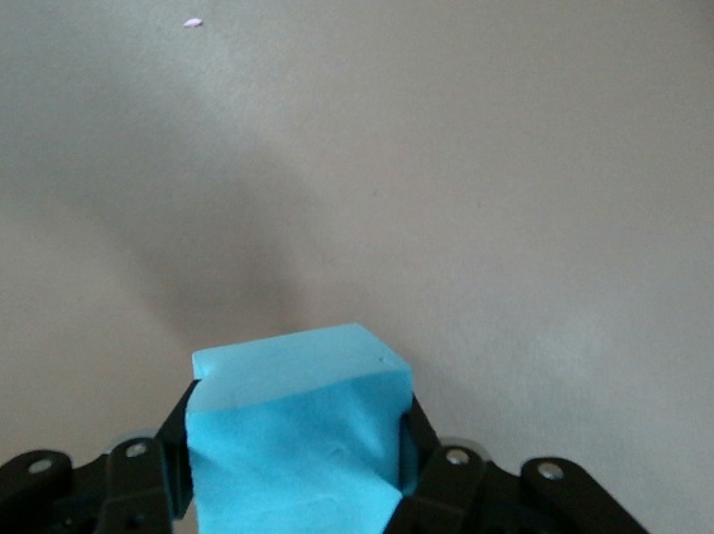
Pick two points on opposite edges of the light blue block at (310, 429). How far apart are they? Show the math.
Real size: about 5.6 cm
Edges: (187, 429), (398, 429)
Size in pixels = 398 - 187 = 211 px
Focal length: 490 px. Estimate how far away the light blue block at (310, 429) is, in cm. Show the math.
Depth = focal length * real size / size in pixels = 490 * 5.6 / 211 = 13.0 cm
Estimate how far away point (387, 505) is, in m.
0.134
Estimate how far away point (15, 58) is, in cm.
24.2
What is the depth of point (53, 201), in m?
0.249
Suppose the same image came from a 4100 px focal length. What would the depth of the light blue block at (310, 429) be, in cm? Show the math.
Depth = focal length * real size / size in pixels = 4100 * 5.6 / 211 = 108.8 cm
